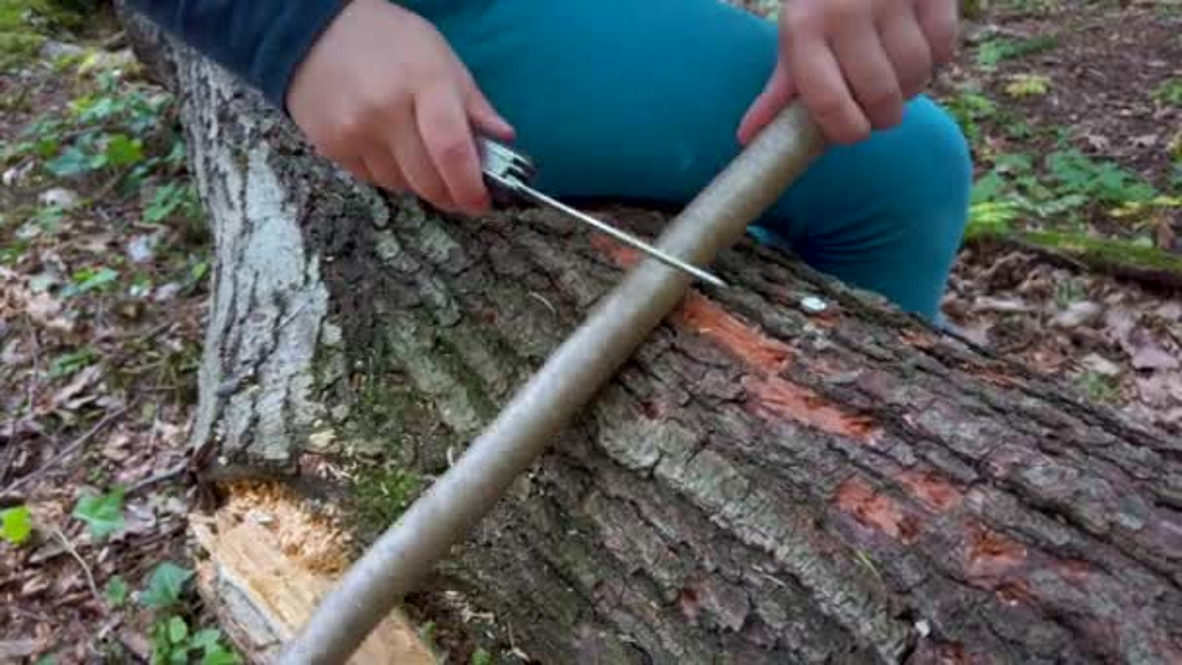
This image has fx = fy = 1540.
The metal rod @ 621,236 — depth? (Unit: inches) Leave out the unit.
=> 23.5
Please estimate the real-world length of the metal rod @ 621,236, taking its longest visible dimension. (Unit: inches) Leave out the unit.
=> 3.5
